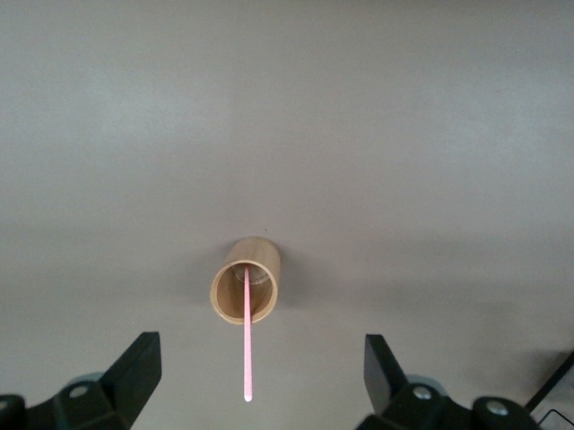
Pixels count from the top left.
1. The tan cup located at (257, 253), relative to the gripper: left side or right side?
Left.
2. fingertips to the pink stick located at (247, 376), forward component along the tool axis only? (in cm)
17.4 centimetres.
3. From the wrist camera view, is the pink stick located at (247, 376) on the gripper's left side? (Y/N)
Y.
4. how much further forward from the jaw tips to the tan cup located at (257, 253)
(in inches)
11.0 inches.
